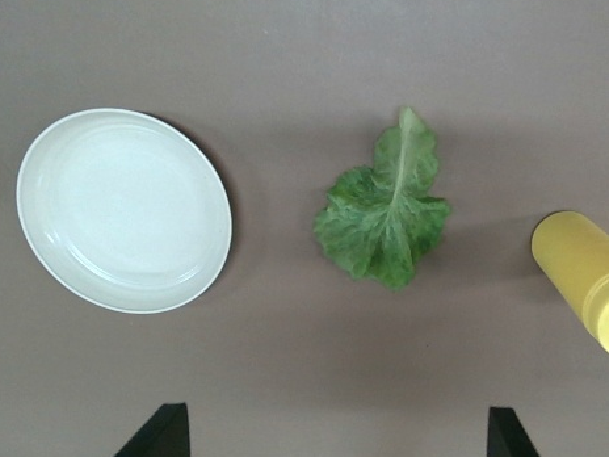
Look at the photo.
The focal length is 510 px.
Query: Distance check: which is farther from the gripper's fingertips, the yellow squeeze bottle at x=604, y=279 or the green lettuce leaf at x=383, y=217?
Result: The green lettuce leaf.
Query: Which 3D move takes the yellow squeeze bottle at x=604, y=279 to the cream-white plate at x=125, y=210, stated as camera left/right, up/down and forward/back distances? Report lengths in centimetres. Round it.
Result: 40 cm left / 5 cm up / 13 cm forward.
